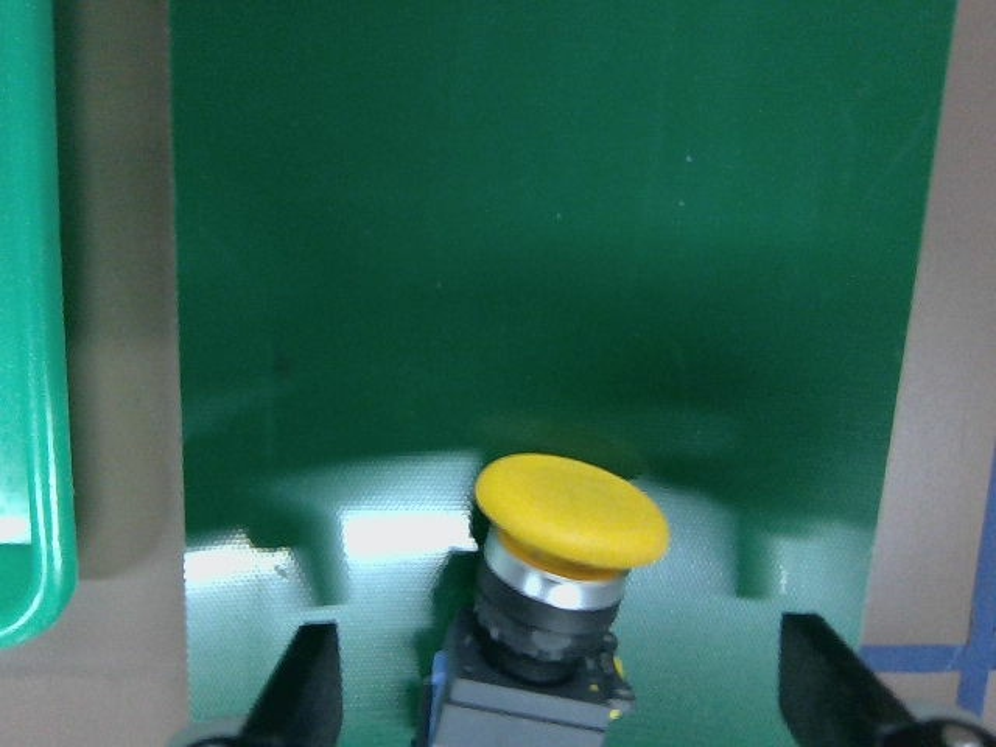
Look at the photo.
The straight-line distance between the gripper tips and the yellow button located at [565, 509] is 3.9 cm.
